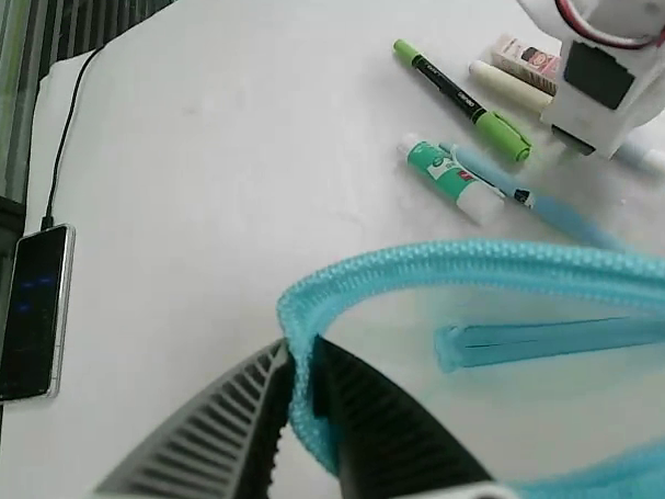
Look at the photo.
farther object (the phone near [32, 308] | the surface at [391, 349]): The phone near [32, 308].
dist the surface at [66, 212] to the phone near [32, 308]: 7 cm.
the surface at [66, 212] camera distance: 36 cm.
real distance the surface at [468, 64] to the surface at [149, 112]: 21 cm.
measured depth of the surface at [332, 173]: 30 cm.
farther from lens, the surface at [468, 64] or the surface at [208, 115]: The surface at [208, 115].
